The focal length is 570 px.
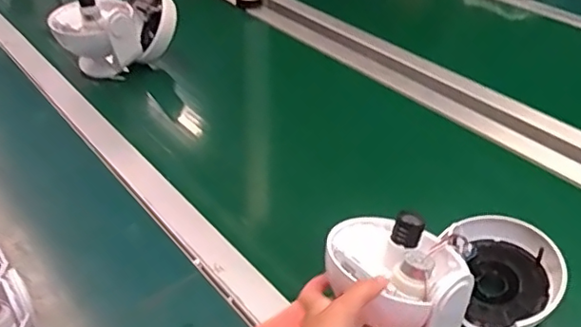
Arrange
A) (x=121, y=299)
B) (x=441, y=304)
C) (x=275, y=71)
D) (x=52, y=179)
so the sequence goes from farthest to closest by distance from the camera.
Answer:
1. (x=275, y=71)
2. (x=52, y=179)
3. (x=121, y=299)
4. (x=441, y=304)

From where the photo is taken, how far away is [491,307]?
1.647 feet

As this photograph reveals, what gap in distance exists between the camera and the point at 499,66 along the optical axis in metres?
2.35

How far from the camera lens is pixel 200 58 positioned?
1.30 meters

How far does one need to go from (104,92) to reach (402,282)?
2.173 ft

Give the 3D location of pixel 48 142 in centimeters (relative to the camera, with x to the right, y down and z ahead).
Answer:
(-29.2, -2.4, 70.6)

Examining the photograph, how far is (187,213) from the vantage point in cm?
59.4

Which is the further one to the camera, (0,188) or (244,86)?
(244,86)

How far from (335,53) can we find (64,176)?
1.651ft

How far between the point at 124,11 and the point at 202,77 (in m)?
0.48

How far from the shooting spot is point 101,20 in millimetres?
826

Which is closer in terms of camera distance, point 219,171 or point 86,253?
point 86,253

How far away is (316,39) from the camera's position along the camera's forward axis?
100.2cm

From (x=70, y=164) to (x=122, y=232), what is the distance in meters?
0.14

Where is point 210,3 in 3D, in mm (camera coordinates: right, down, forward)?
(-171, -343, 1279)

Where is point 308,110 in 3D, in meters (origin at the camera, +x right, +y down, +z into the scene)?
(0.044, -0.120, 1.349)

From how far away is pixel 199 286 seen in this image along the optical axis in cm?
52.4

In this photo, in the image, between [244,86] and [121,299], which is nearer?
[121,299]

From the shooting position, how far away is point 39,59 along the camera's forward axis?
0.90 m

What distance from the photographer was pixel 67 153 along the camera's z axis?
678 millimetres

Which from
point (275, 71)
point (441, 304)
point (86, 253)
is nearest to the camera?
point (441, 304)

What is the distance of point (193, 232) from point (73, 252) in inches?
4.60

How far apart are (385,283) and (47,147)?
47.6 cm
